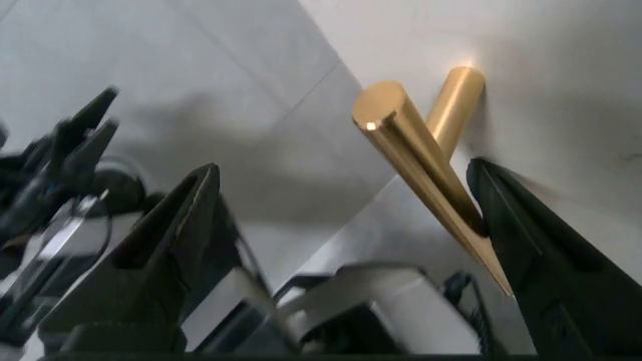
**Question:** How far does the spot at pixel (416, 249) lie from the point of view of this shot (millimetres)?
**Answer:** Depth: 803 mm.

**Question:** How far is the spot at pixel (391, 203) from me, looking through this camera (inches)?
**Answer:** It's about 35.6 in away.

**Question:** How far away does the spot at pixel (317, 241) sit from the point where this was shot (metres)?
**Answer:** It's about 0.952 m away.

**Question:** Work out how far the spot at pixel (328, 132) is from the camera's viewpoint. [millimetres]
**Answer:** Roughly 725 mm from the viewpoint.

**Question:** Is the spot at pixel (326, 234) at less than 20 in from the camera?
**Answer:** No.

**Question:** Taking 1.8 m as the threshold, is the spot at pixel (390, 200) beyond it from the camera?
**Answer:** No.

